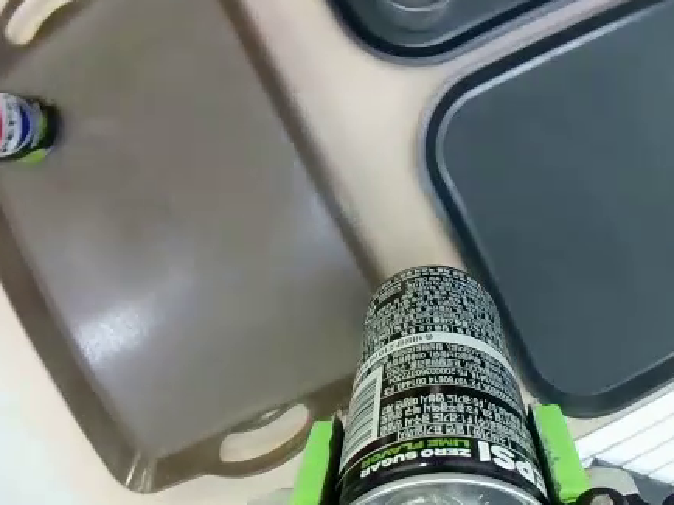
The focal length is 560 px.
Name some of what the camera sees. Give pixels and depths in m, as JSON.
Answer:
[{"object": "slim dark soda can", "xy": [432, 361], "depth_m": 0.151}]

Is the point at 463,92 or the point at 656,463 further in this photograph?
the point at 656,463

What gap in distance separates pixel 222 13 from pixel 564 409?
37.6 centimetres

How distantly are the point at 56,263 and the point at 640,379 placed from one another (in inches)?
18.38

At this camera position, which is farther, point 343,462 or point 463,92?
point 463,92

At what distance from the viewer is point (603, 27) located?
33.0 cm

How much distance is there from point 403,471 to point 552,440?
0.137 ft

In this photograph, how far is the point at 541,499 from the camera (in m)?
0.107

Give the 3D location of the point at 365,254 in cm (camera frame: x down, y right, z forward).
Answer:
(0.1, 1.9, 38.4)

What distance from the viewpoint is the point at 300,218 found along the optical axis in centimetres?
38.6

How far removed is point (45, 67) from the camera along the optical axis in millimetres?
397

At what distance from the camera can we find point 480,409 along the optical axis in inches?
5.07

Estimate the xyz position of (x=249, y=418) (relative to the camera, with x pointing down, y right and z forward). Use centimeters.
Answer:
(12.8, -7.0, 42.1)

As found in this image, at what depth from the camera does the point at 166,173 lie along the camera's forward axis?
395mm

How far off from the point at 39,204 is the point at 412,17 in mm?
321

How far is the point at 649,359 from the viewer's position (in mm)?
367

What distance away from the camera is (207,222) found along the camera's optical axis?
397mm

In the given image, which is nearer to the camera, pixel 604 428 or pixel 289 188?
pixel 289 188
